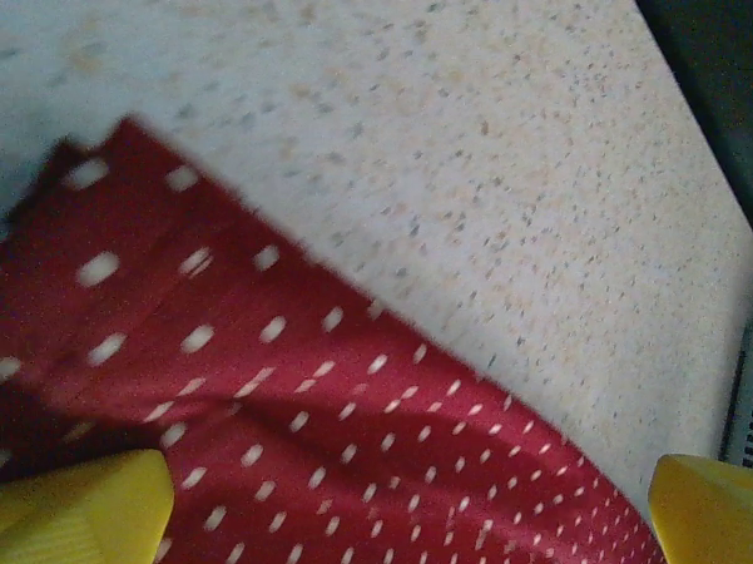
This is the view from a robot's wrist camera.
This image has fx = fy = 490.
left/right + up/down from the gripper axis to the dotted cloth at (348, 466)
1.5 centimetres left, 2.2 centimetres down
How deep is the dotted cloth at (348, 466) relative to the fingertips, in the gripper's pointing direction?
~2.4 centimetres
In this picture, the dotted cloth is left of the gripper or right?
left
